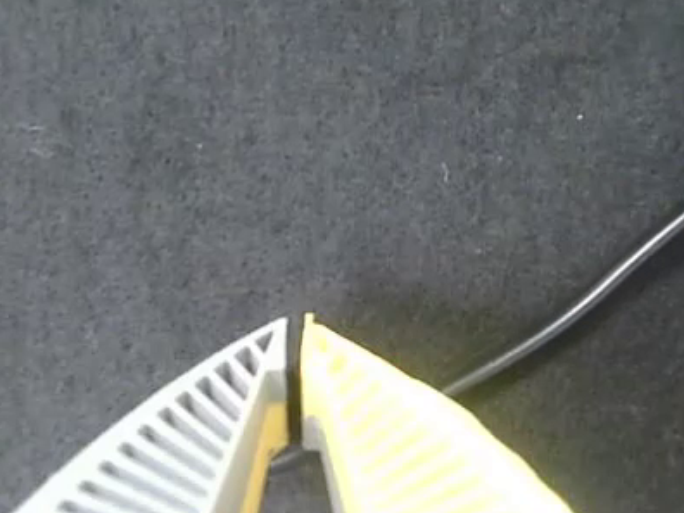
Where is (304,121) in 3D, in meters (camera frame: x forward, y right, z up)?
(0.146, -0.007, 0.025)

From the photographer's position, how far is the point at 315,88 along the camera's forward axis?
14.6cm

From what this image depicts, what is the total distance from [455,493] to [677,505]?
63 mm

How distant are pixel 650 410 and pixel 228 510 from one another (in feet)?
0.254

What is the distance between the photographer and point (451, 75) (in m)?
0.144

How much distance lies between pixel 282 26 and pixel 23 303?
0.234 ft

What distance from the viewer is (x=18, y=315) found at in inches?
5.81

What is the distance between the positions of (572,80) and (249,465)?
0.291ft

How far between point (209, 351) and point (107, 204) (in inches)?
1.34

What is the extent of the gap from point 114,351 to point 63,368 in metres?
0.010

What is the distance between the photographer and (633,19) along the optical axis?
14.2cm

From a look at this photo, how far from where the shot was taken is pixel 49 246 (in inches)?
5.84

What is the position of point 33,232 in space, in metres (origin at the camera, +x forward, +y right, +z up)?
(0.149, -0.058, 0.005)

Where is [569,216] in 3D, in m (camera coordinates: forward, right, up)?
(0.139, 0.040, 0.007)

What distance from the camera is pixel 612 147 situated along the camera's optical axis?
0.140 metres

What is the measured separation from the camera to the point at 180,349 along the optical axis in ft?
0.472

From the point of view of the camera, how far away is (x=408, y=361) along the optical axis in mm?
140

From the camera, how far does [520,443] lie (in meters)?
0.136
